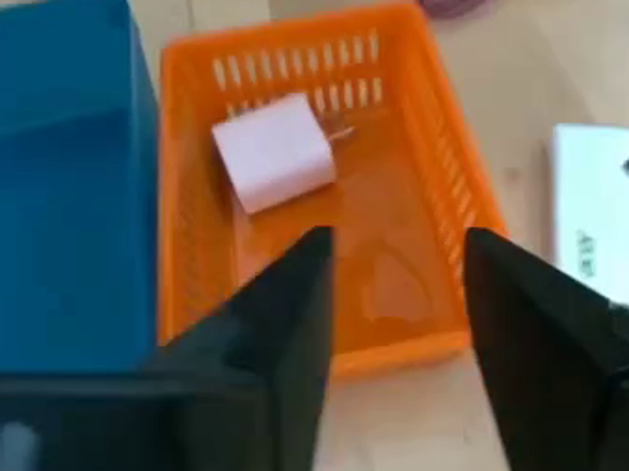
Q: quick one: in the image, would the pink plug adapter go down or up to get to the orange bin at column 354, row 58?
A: Up
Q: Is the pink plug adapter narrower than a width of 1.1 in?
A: No
